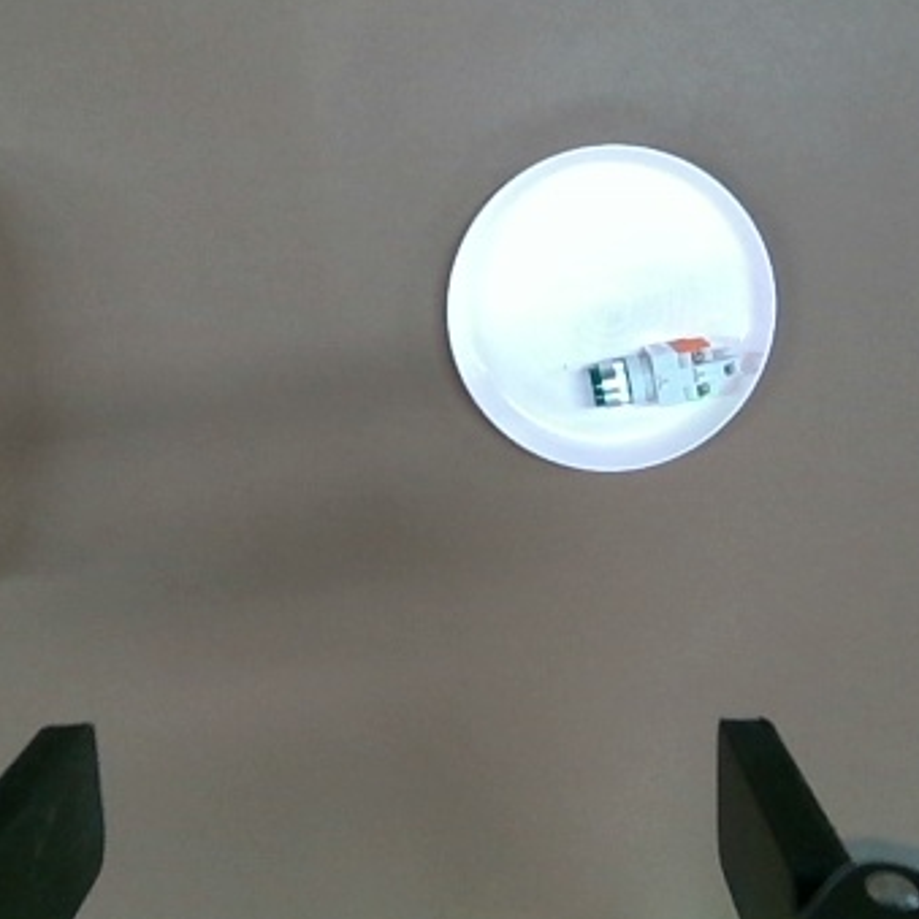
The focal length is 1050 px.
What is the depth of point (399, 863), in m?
0.666
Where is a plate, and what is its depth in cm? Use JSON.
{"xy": [614, 250], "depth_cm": 60.0}
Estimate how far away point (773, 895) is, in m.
0.122
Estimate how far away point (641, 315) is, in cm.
60.6
